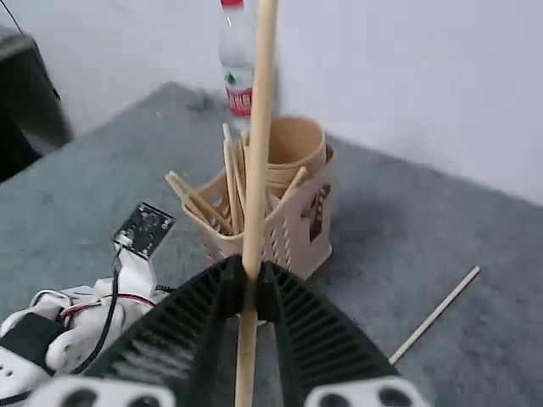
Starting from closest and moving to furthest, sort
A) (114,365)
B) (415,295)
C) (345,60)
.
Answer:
1. (114,365)
2. (415,295)
3. (345,60)

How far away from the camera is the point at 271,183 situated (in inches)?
13.73

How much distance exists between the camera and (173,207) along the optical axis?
0.565 meters

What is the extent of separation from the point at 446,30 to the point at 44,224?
1.970 ft

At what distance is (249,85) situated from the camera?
1.961 ft

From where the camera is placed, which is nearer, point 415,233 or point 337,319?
point 337,319

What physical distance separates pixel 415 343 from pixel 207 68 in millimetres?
579

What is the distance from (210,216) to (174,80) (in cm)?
54.5

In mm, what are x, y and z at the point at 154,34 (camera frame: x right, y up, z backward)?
(-220, 323, -753)

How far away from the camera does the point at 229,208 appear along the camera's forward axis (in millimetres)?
365

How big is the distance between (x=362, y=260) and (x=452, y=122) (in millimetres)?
223

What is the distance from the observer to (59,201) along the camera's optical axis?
61.0 cm

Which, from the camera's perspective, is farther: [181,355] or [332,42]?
[332,42]

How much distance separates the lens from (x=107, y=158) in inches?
26.35

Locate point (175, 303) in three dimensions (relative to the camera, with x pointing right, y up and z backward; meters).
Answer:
(-0.024, -0.027, -0.102)

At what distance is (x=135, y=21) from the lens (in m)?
0.764

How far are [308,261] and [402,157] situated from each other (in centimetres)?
26.0

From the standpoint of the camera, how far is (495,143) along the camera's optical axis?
0.488 meters

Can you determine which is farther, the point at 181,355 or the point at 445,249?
the point at 445,249

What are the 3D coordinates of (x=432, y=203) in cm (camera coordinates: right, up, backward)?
(20.9, -0.4, -49.3)

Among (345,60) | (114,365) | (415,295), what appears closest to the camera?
(114,365)

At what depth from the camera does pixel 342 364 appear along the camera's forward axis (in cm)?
8.7

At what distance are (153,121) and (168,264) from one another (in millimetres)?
337
